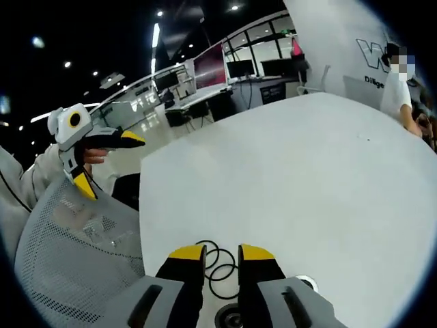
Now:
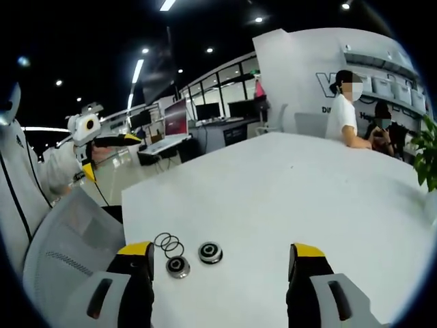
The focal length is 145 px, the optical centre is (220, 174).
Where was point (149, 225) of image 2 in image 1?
[177, 219]
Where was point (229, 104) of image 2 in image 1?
[262, 62]
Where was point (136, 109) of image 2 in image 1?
[161, 73]
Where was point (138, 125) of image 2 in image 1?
[165, 87]
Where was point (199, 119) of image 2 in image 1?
[231, 76]
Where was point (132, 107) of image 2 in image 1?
[157, 71]
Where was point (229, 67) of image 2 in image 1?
[258, 26]
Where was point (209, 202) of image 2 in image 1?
[279, 181]
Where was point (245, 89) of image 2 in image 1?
[279, 47]
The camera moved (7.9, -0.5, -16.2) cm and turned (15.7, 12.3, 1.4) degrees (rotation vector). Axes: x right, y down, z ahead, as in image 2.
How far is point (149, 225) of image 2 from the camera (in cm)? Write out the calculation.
Match in image 1: (177, 219)
Lens distortion: too large to triangulate
Estimated depth: about 33.6 cm
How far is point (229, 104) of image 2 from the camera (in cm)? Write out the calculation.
Match in image 1: (262, 62)
Lens distortion: too large to triangulate
Estimated depth: about 353.5 cm
